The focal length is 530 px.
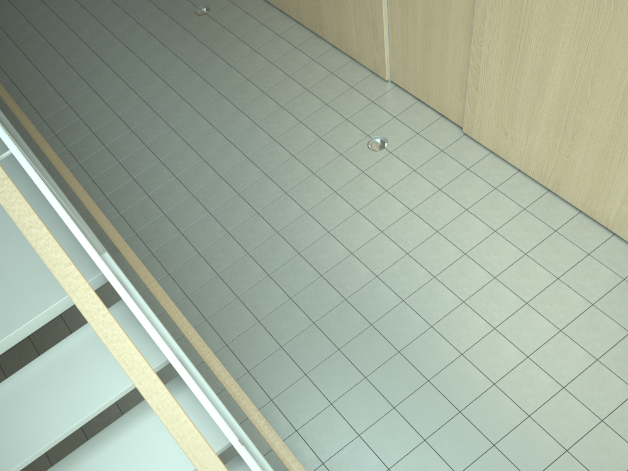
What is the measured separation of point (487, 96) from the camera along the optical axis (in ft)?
15.7

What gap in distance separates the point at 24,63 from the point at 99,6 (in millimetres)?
1220

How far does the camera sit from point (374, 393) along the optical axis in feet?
12.2

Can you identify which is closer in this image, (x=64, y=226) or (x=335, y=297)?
(x=64, y=226)

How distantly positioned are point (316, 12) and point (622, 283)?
4.14 m

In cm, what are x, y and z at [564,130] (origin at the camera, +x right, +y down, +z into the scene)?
(182, -73, 427)

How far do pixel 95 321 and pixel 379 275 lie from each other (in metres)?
2.87

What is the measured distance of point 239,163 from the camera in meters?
5.55

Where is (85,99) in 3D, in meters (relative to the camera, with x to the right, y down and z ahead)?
(-2.55, -1.44, 6.67)

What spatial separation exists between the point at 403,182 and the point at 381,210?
0.37m

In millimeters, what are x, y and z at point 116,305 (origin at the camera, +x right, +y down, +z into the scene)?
(-1024, 356, 2795)

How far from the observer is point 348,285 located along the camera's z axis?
440cm

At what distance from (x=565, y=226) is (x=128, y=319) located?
3.42 m

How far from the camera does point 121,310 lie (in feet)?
9.09

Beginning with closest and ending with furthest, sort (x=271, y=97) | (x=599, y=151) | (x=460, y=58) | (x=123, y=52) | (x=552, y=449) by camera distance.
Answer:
(x=552, y=449) → (x=599, y=151) → (x=460, y=58) → (x=271, y=97) → (x=123, y=52)

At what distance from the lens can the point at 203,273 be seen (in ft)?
15.6

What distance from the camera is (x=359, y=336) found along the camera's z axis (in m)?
4.07

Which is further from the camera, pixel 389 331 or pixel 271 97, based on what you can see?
pixel 271 97

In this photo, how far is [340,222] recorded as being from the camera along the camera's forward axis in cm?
485

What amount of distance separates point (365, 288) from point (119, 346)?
277cm

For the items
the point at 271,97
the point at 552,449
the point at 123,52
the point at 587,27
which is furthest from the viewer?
the point at 123,52

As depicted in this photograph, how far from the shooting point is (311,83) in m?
6.12

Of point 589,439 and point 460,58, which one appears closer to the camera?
point 589,439
